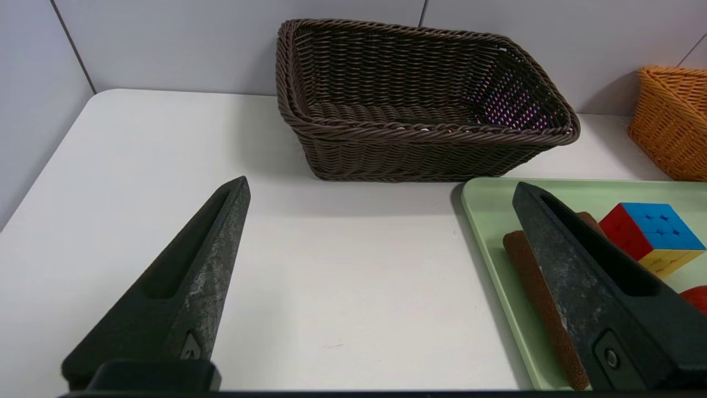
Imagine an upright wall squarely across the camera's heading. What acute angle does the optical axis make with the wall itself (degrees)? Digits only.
43
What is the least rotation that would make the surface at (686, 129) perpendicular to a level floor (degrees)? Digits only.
23
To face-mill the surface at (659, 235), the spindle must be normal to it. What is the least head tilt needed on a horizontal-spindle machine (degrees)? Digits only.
88
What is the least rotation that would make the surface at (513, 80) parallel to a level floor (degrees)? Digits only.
77
